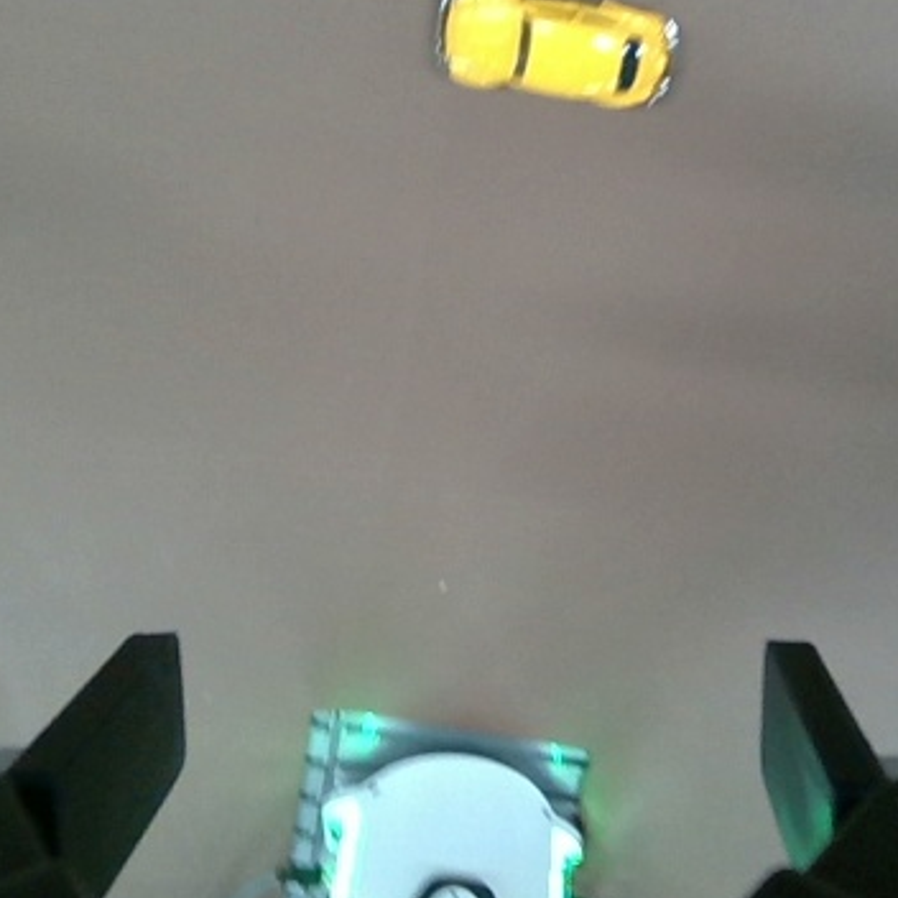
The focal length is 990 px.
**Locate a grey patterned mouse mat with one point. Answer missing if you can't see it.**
missing

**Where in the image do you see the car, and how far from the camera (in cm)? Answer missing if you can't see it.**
557,42, 44.5cm

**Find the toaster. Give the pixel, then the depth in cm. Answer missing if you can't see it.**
missing

